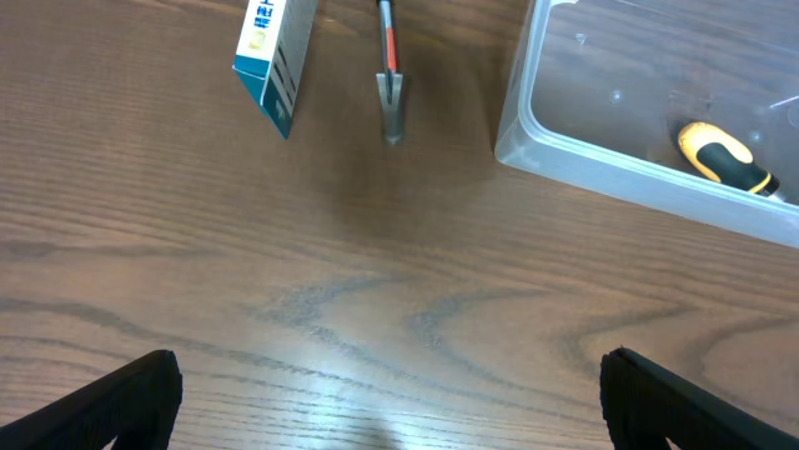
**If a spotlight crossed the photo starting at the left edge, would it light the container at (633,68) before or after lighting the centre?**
after

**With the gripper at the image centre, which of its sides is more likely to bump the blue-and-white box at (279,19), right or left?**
left

